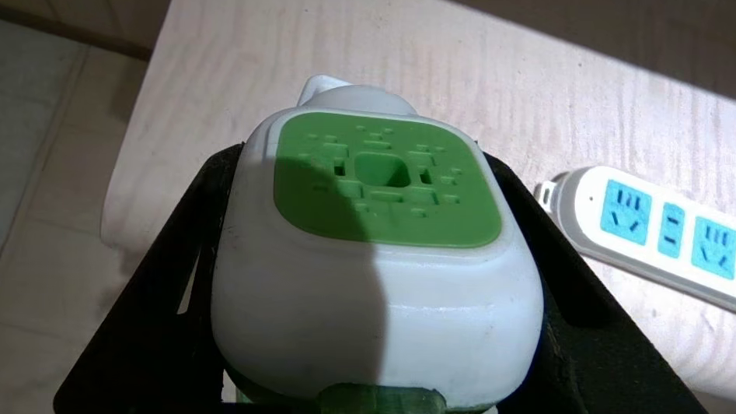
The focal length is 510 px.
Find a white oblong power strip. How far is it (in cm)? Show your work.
Location: (677, 241)
Edges: (656, 280), (687, 198)
Span in pixels = √((687 - 656)² + (280 - 198)²) = 88 px
Actual span ≈ 5.5 cm
Distance from the camera = focal length × actual span / span in pixels = 510 × 5.5 / 88 = 31.9 cm
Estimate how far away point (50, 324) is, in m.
0.976
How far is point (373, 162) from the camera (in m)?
0.084
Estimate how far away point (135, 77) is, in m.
1.087
